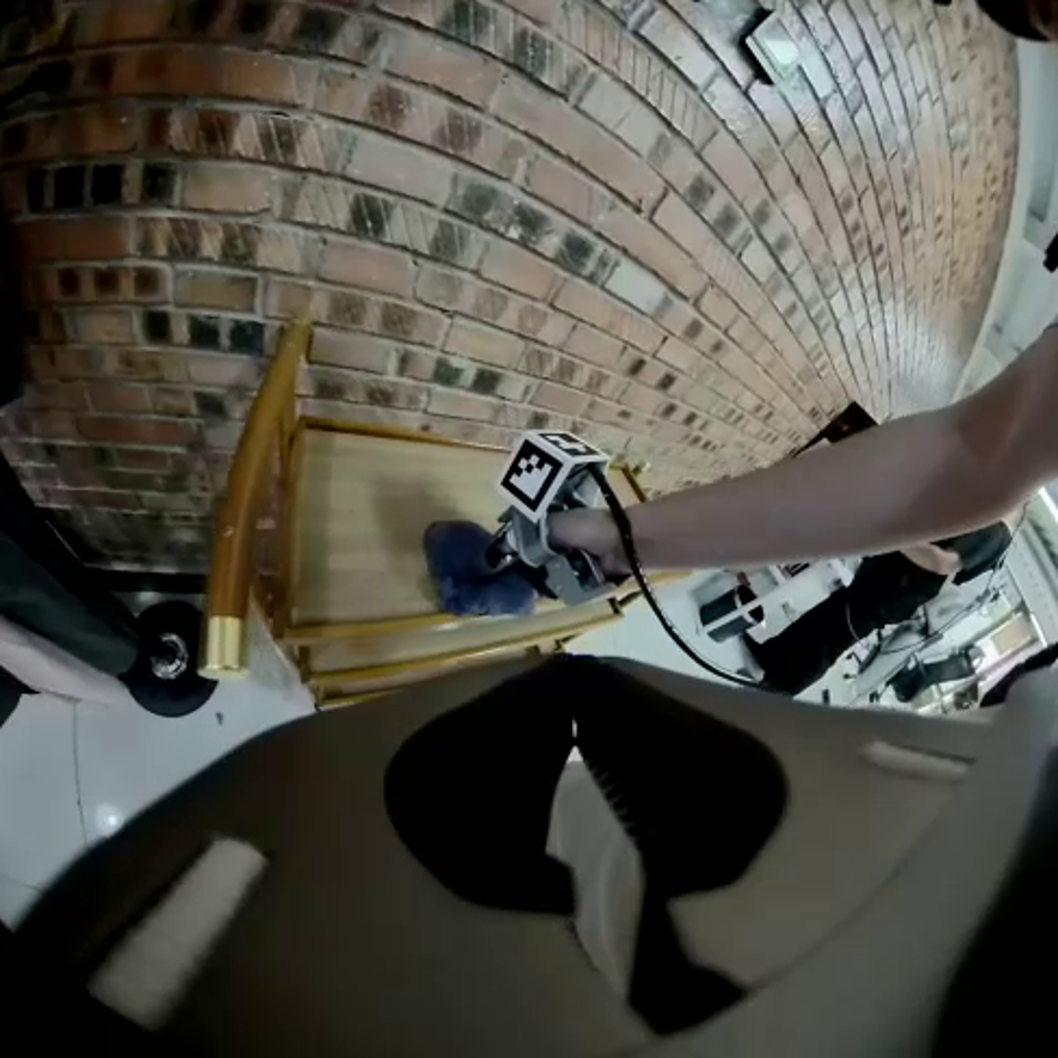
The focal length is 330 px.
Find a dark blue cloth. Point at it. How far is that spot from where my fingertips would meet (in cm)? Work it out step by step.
Where the fingertips would meet: at (587, 652), depth ≈ 11.0 cm
Dark blue cloth: at (467, 590), depth ≈ 34.2 cm
Forward = object depth - fingertip depth = 34.2 - 11.0 = 23.2 cm
Right of the fingertips ≈ -11.5 cm
Down from the fingertips ≈ 4.3 cm
Distance = √(forward² + right² + down²) = √(23.2² + (-11.5)² + 4.3²) = 26.2 cm
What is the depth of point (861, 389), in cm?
107.8
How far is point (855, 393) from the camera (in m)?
1.08
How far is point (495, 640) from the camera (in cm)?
55.7
